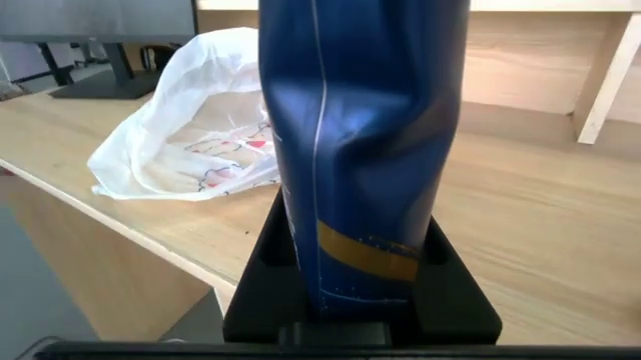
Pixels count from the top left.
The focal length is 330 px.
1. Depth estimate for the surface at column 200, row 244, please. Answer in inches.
The depth is 13 in.
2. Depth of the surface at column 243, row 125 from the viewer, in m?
It's roughly 0.55 m from the lens.
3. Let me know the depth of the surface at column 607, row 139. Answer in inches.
17 in or so.
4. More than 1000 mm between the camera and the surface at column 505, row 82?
no
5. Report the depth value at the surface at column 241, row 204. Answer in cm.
It's roughly 37 cm from the lens.
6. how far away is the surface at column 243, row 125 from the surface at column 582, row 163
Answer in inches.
I get 19 in.
